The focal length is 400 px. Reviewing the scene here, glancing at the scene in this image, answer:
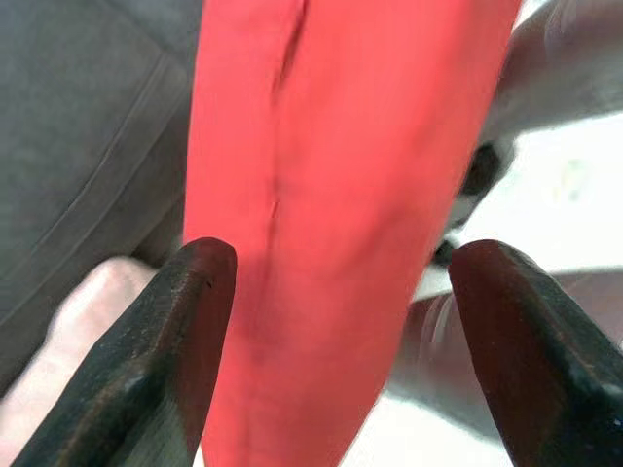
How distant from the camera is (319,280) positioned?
4.77 inches

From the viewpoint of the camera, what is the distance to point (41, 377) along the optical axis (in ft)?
1.587

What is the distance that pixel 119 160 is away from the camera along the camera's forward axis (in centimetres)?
45.4

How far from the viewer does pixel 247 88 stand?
110 millimetres

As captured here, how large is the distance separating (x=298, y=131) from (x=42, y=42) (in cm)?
45.8

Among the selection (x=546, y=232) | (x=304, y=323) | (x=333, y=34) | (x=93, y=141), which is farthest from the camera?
(x=546, y=232)

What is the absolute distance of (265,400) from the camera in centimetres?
14.3

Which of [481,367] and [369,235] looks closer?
[481,367]

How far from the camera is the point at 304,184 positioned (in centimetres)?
11.5

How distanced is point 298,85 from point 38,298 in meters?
0.478

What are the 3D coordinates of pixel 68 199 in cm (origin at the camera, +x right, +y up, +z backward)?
(-27.2, 3.4, -43.0)

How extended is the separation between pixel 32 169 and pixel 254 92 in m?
0.408

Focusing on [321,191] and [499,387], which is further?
[321,191]

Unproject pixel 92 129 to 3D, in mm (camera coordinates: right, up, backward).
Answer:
(-244, 110, -428)

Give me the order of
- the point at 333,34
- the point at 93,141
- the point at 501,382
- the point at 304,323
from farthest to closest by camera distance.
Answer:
1. the point at 93,141
2. the point at 304,323
3. the point at 333,34
4. the point at 501,382

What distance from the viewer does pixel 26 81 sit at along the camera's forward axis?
410 mm

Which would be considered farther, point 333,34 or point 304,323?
point 304,323

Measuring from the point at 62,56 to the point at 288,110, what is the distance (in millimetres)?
438

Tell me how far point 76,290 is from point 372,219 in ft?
1.594

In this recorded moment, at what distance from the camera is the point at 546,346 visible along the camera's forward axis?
6.3 centimetres

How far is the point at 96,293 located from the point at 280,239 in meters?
0.458

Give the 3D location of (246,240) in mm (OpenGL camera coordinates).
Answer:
(-22, -3, -124)

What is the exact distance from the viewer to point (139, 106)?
448mm
